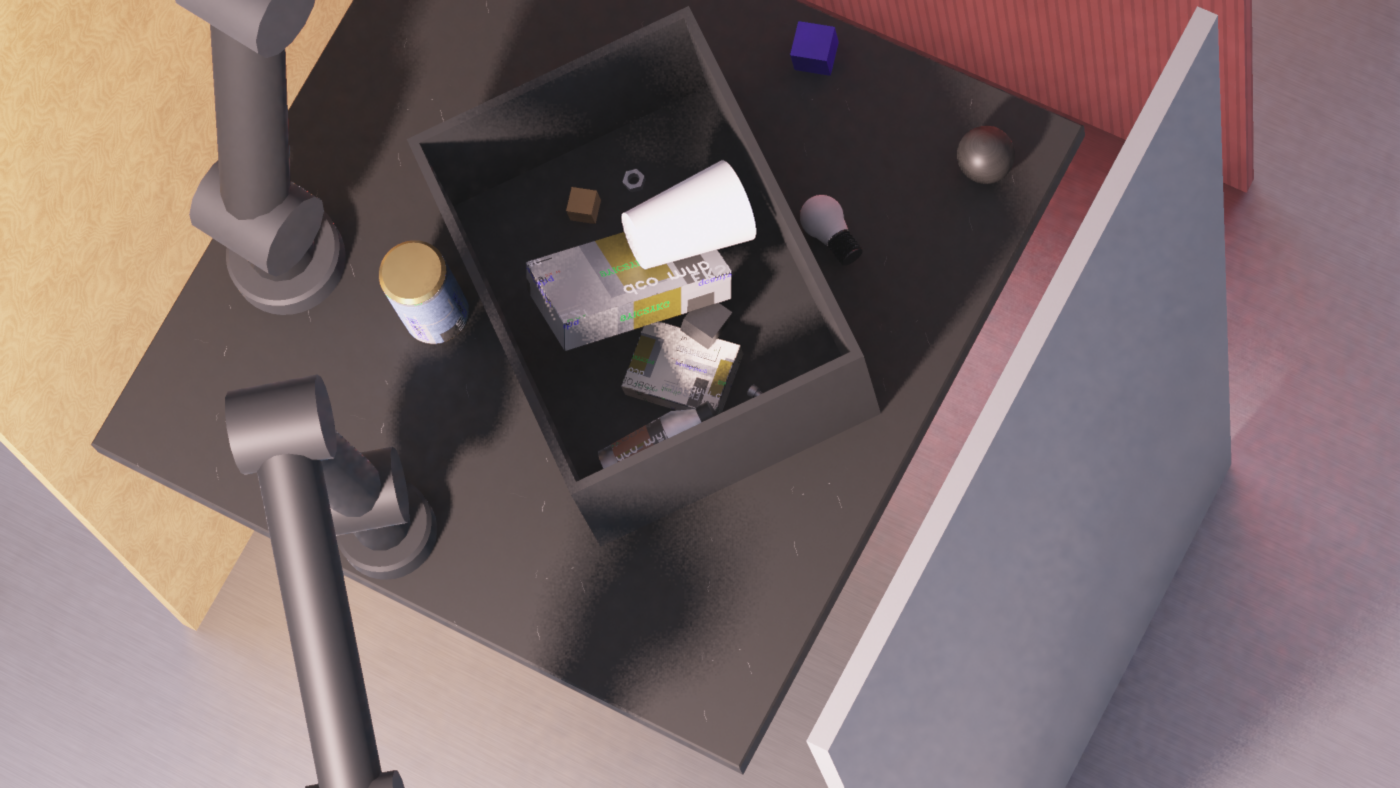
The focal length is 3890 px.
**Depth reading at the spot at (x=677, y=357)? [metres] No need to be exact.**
3.8 metres

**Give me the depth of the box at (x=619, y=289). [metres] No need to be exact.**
3.7 metres

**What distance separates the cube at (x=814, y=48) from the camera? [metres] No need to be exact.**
3.9 metres

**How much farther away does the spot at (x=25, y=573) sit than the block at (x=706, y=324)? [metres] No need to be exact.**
1.1 metres

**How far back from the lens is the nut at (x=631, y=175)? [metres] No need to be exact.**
3.9 metres

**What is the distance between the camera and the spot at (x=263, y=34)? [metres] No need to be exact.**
3.5 metres

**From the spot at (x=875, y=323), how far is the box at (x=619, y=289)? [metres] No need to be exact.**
0.3 metres

